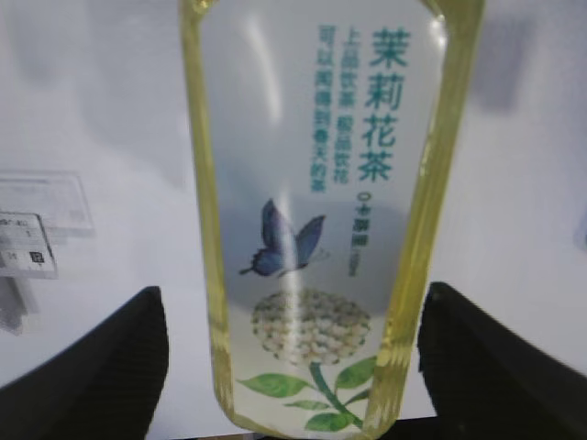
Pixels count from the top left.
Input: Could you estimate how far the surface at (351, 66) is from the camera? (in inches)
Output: about 3in
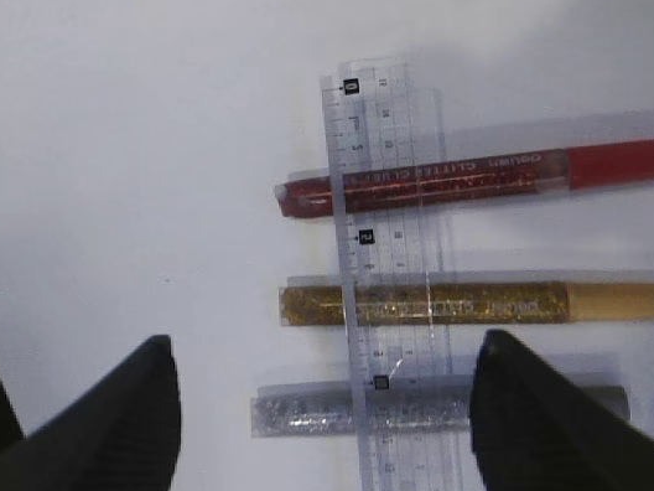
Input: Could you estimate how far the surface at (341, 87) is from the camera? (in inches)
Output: about 8in
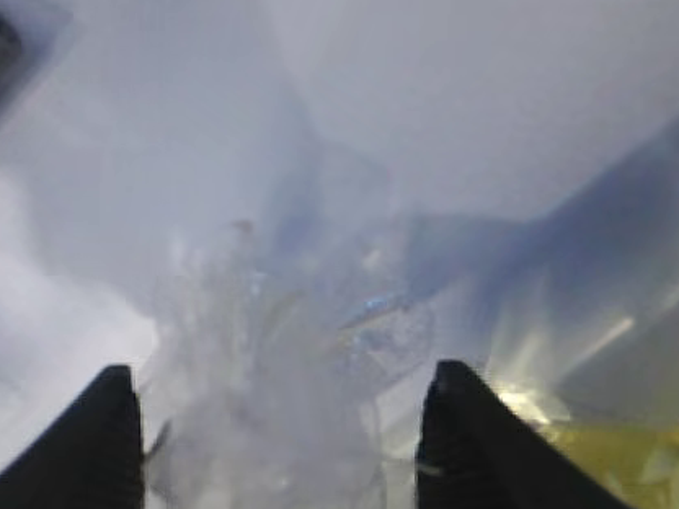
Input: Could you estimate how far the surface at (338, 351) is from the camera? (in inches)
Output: about 6in
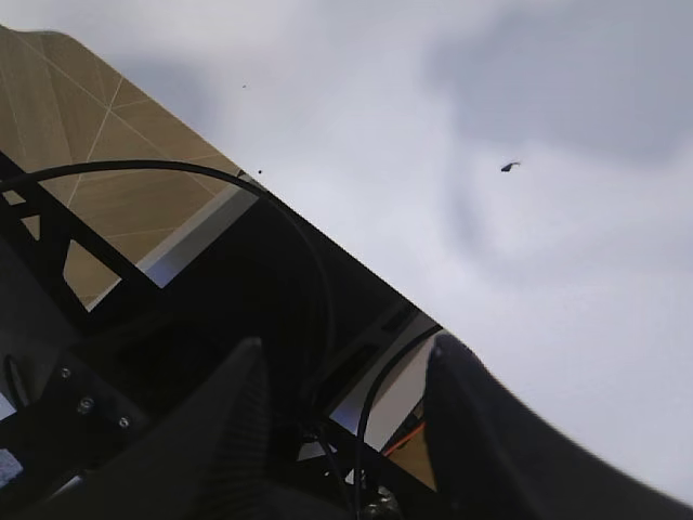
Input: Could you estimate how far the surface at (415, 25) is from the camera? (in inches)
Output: about 10in
